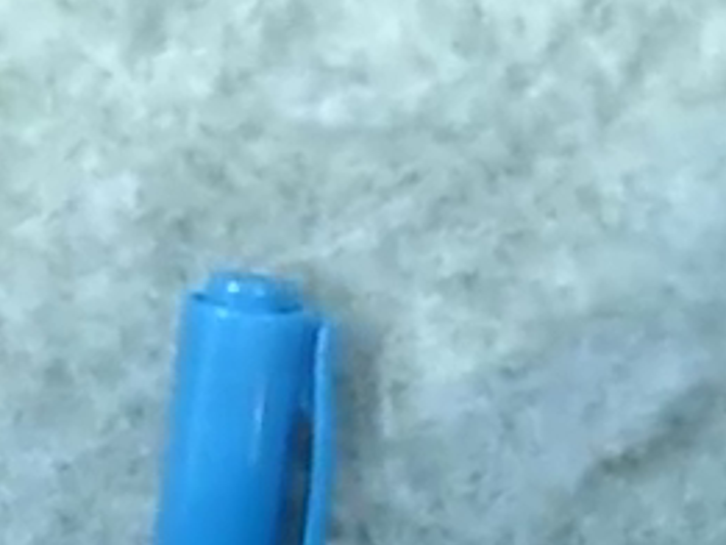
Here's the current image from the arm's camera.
[request] How far does the blue-capped marker @ (237, 493) lie from the point of view of this shot, in centimetres? Return JSON.
[reply] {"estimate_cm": 11.2}
[request] Estimate the camera's range to the spot at pixel (399, 476). (in centimetres) Return JSON.
[reply] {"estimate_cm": 12.1}
[request] what depth is the spot at pixel (563, 262) at
(in centimetres) Return JSON.
[reply] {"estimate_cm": 11.8}
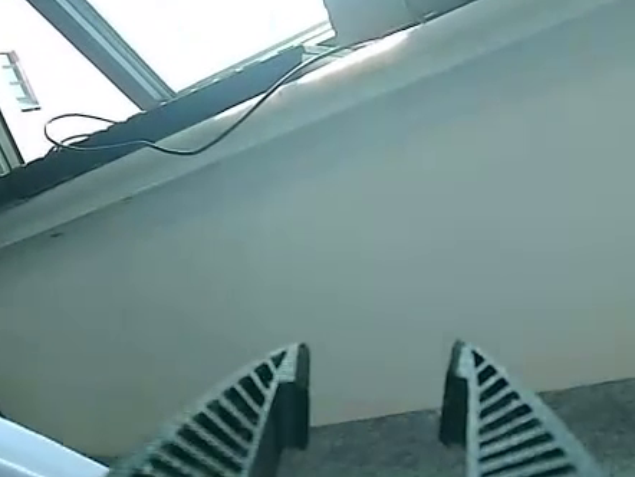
[request] How far does the pale wall @ (526, 224) lie from the point of view of this shot, in centimetres? Return JSON.
[reply] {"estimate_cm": 42.1}
[request] Estimate the camera's range to the spot at pixel (460, 165). (in centimetres) Return JSON.
[reply] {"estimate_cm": 42.5}
[request] what depth is the spot at pixel (377, 178) at
(in centimetres) Return JSON.
[reply] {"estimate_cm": 45.2}
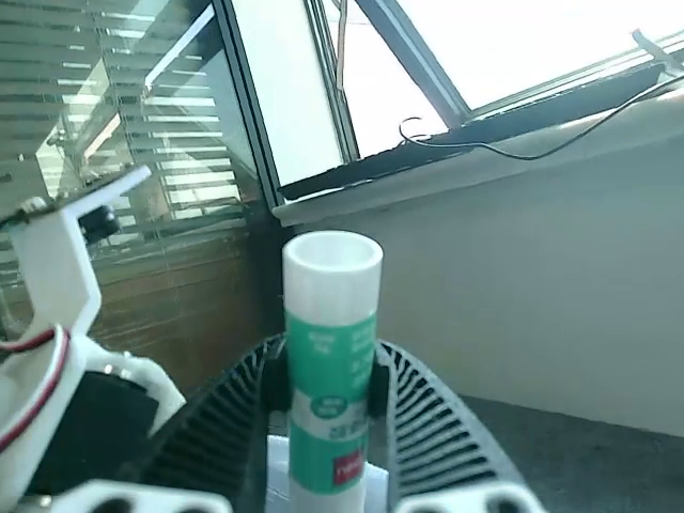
[request] How far does the green-and-white glue stick @ (331, 320) lie from the point of view of this shot, in centimetres? Return JSON.
[reply] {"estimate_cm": 10.6}
[request] Estimate the camera's range to the spot at pixel (161, 254). (in centimetres) Return JSON.
[reply] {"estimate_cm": 64.6}
[request] what depth is the spot at pixel (21, 180) at
(in centimetres) Return JSON.
[reply] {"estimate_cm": 57.4}
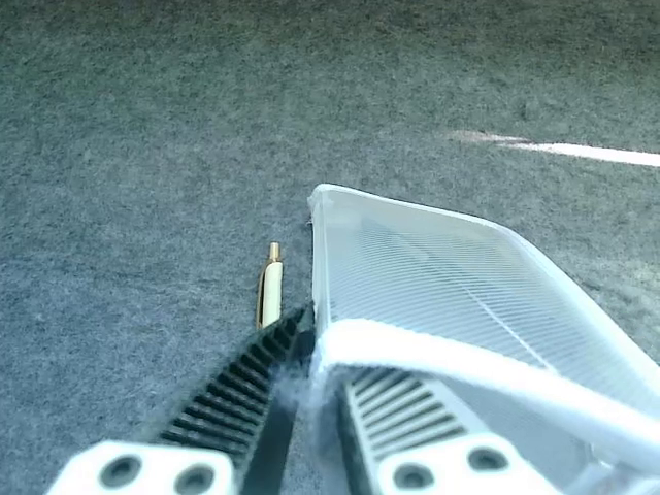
[request] How far does the pen @ (270, 290) lie from the point of view of this shot, in centimetres? Return JSON.
[reply] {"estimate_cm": 26.7}
[request] Estimate the camera's range to the spot at pixel (145, 418). (in centimetres) Return JSON.
[reply] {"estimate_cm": 25.1}
[request] what depth is the spot at pixel (241, 307) at
(in centimetres) Return JSON.
[reply] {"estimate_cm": 27.2}
